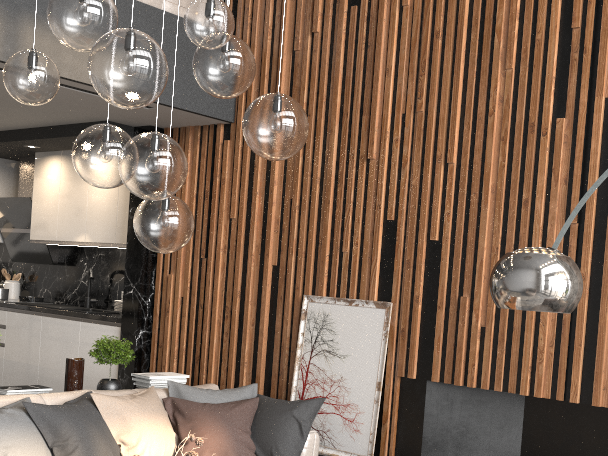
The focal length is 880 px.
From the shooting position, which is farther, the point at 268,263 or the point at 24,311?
the point at 24,311

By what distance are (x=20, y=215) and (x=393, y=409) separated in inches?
189

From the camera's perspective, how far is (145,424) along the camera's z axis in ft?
16.1

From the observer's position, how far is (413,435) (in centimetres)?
518

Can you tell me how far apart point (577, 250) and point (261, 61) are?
9.15 ft

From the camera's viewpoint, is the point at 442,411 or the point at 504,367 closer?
the point at 504,367

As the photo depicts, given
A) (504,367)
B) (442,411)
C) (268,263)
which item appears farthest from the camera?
(268,263)

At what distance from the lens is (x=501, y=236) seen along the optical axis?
4905 millimetres

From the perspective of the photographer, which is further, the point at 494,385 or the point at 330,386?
the point at 330,386

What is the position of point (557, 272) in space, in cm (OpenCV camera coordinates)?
(84, 15, 285)

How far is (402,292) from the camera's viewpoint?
209 inches

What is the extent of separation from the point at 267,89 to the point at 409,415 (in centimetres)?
251

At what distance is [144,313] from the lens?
22.5 ft

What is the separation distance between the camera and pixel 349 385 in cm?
542

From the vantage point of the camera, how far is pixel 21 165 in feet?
29.0

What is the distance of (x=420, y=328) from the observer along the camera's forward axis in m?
5.21

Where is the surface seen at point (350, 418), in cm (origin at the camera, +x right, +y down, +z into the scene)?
(29, 119, 537)

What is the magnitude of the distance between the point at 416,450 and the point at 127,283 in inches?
112

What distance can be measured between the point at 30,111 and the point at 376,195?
9.30 ft

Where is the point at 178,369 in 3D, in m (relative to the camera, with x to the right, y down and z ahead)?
(-0.95, 1.07, 6.62)

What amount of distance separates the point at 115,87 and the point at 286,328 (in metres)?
3.44

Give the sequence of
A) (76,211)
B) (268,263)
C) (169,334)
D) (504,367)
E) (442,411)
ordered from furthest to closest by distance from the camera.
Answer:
1. (76,211)
2. (169,334)
3. (268,263)
4. (442,411)
5. (504,367)

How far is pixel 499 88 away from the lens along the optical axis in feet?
16.4
